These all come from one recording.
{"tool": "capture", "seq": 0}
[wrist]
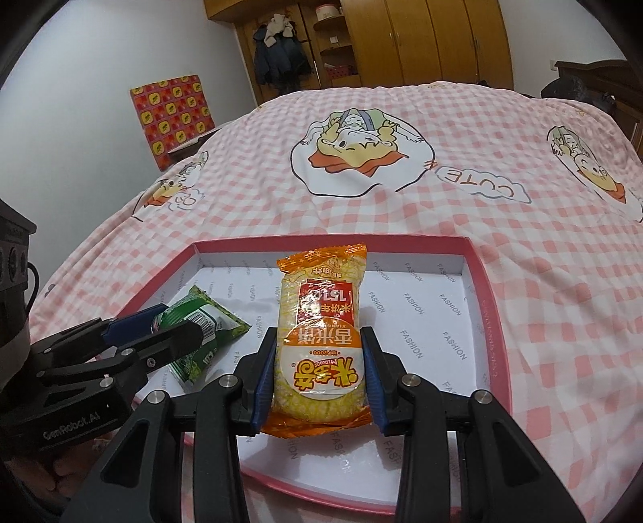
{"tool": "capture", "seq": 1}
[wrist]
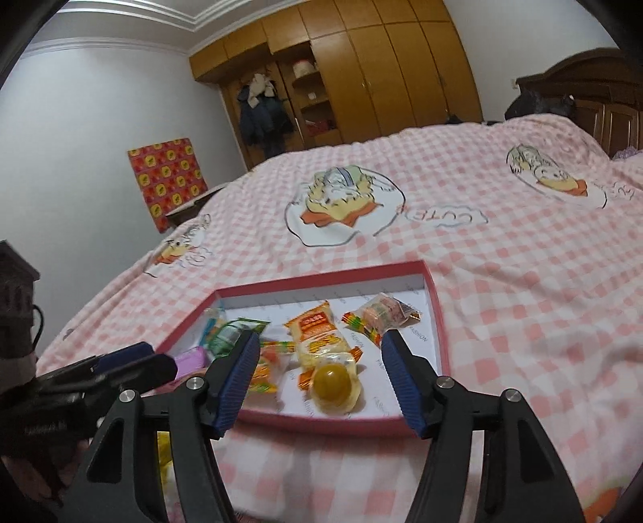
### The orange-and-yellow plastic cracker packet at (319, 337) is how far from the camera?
The depth is 19.3 cm.

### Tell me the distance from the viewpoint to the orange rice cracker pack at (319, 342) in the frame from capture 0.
Roughly 9.9 cm.

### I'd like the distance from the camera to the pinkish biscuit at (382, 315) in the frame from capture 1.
I'd say 20.1 cm.

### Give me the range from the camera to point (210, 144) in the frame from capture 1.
The camera is 246.5 cm from point (210, 144) in the frame from capture 1.

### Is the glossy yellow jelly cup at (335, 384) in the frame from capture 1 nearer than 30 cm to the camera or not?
yep

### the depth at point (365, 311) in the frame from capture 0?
Somewhere near 17.4 cm.

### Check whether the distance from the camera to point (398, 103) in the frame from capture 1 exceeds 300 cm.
nope

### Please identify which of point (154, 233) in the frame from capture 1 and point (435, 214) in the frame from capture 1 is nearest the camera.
It looks like point (435, 214) in the frame from capture 1 is nearer.

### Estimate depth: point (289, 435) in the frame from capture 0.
Somewhere near 8.7 cm.

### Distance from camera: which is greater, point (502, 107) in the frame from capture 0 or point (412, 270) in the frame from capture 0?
Looks like point (502, 107) in the frame from capture 0.

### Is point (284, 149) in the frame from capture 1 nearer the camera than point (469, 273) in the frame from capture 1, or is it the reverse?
Looks like point (469, 273) in the frame from capture 1.

